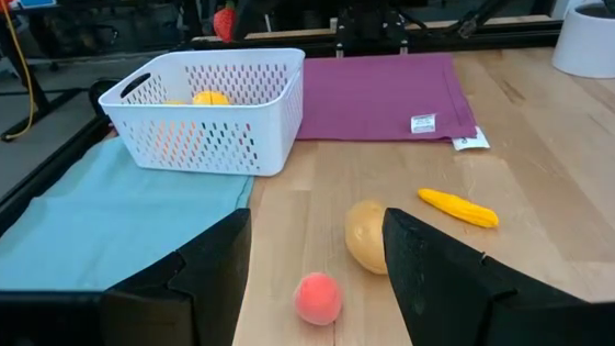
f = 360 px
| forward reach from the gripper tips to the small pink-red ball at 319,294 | 81 mm. |
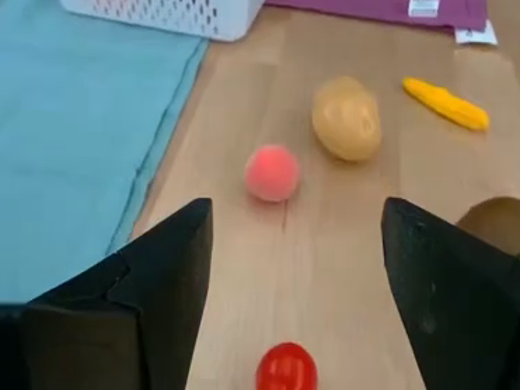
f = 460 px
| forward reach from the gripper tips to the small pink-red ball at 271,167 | 131 mm. |
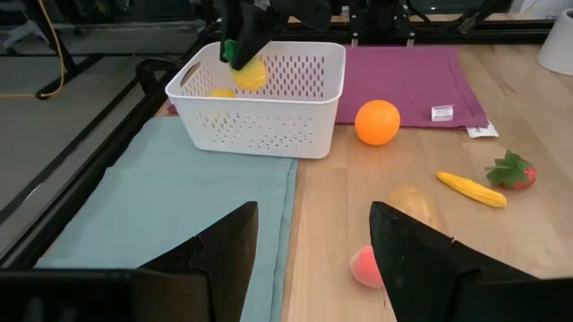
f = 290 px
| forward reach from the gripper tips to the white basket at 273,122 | 207 mm. |
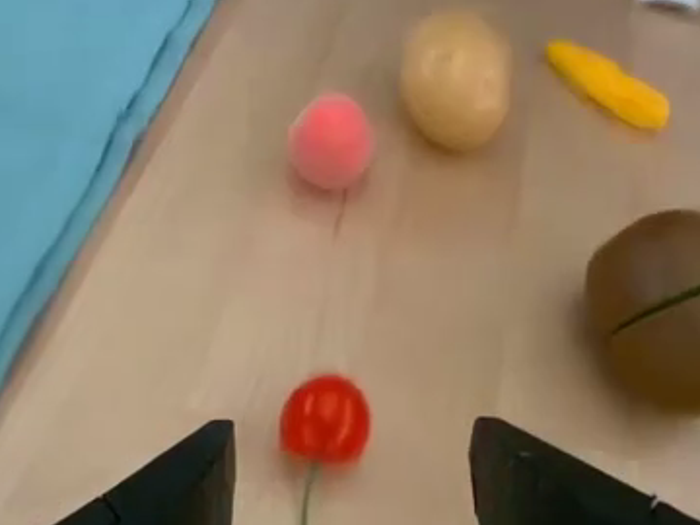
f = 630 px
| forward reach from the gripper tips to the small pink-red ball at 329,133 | 131 mm. |
